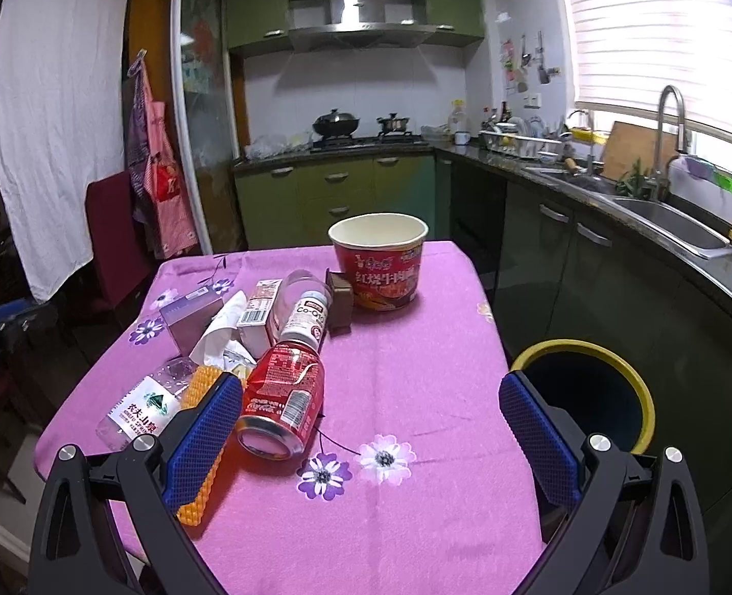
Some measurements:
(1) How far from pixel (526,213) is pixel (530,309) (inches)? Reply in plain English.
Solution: The straight-line distance between pixel (530,309) and pixel (526,213) is 13.7 inches.
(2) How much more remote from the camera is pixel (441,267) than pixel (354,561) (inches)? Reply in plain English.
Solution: In this image, pixel (441,267) is behind pixel (354,561) by roughly 13.3 inches.
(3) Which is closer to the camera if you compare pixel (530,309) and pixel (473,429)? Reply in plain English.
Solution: Between pixel (473,429) and pixel (530,309), the nearer to the camera turns out to be pixel (473,429).
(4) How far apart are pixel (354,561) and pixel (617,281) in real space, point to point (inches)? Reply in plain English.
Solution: As the crow flies, pixel (354,561) to pixel (617,281) is 31.0 inches.
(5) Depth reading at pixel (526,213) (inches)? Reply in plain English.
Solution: The image puts pixel (526,213) at a depth of 38.2 inches.
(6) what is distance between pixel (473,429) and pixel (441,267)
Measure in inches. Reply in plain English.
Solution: Going straight from pixel (473,429) to pixel (441,267) covers 11.8 inches.
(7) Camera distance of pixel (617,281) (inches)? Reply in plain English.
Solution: Looking through the camera, pixel (617,281) is about 23.2 inches away.
